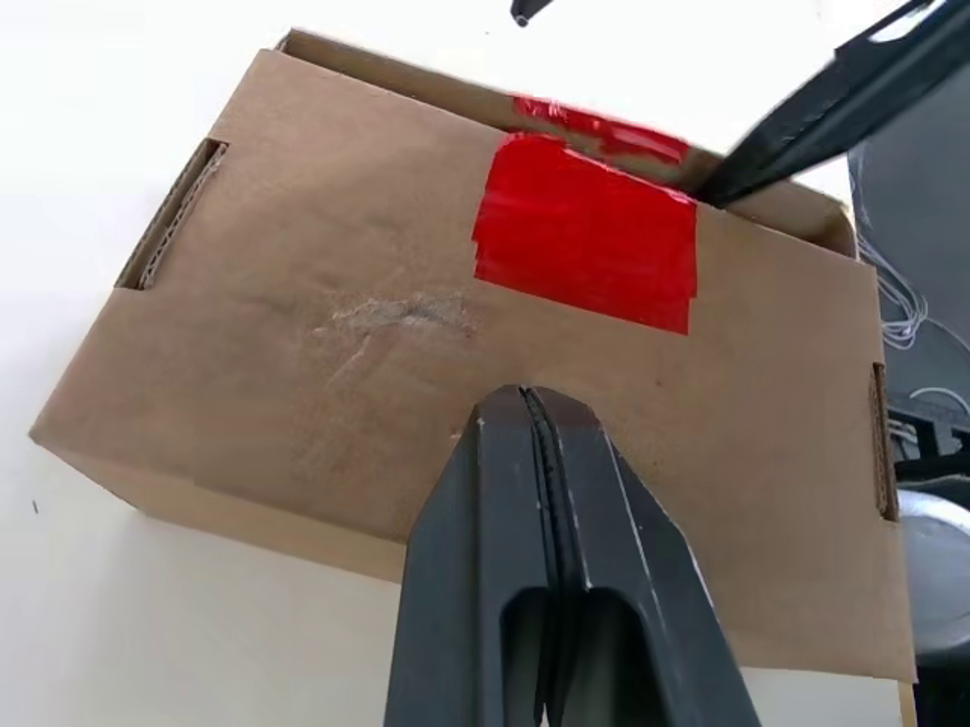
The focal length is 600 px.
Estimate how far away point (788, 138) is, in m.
0.125
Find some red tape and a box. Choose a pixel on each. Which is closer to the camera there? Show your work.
Red tape: at (578, 234), depth ≈ 11.5 cm
Box: at (291, 352), depth ≈ 9.4 cm
Comparison: 9.4 < 11.5
Closer: box
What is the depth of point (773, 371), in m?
0.114
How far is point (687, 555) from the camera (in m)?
0.062
